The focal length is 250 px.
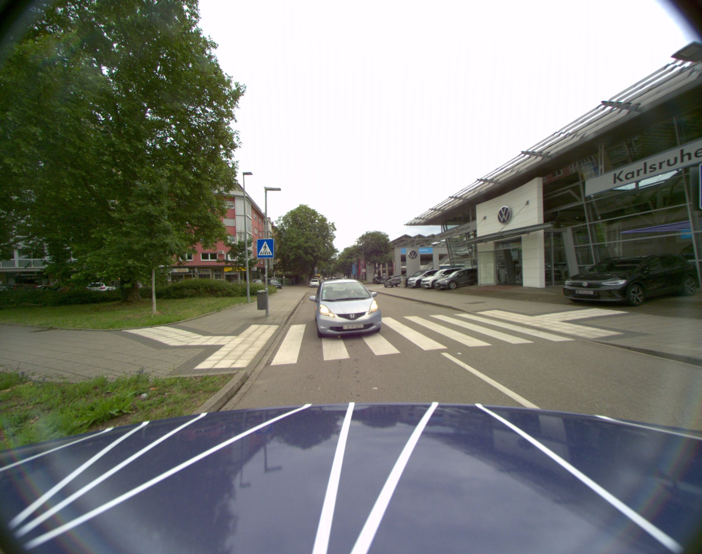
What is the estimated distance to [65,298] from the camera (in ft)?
53.5

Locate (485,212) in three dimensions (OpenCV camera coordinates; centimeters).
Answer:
(968, -491, 1791)

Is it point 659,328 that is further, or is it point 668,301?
point 668,301

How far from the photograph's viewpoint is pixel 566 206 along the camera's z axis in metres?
13.6

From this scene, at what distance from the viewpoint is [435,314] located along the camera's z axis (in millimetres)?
10232

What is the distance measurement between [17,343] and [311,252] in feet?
132

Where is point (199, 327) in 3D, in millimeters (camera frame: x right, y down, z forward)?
(-5251, 1640, 8446)

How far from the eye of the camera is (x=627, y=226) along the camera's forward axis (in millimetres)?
25553

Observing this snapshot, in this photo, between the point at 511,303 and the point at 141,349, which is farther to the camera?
the point at 511,303

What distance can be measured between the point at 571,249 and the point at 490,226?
492 centimetres

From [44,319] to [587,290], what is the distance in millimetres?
22890

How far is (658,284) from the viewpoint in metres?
8.31

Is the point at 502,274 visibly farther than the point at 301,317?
Yes

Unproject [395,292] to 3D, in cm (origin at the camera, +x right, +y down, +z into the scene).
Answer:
(401, 117, 2291)

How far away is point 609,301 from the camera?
27.0 ft

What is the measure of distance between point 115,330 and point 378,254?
141ft

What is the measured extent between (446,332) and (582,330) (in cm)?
344

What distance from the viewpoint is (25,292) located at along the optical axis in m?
16.8

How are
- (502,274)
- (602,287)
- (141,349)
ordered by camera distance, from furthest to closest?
(502,274)
(602,287)
(141,349)

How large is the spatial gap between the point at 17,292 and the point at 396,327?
1015 inches

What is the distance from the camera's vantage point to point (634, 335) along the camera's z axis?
5.80 metres

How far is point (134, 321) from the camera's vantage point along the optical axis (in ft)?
31.8

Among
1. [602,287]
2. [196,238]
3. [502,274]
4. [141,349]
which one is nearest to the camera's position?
[141,349]
